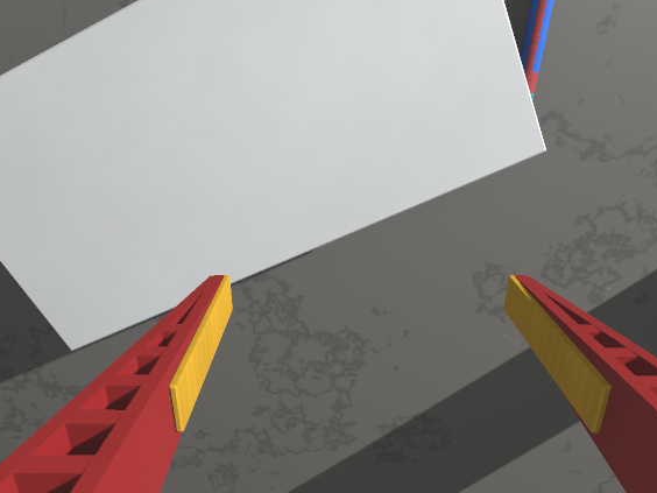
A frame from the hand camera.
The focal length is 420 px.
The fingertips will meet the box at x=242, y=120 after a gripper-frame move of 4 centimeters left, 4 centimeters up and 5 centimeters forward.
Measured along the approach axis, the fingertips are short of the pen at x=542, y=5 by 10 centimeters.
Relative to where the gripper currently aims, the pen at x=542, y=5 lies 8 centimeters right and 8 centimeters up.
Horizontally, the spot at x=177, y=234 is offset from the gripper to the left.
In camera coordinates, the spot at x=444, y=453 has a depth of 28 centimeters.
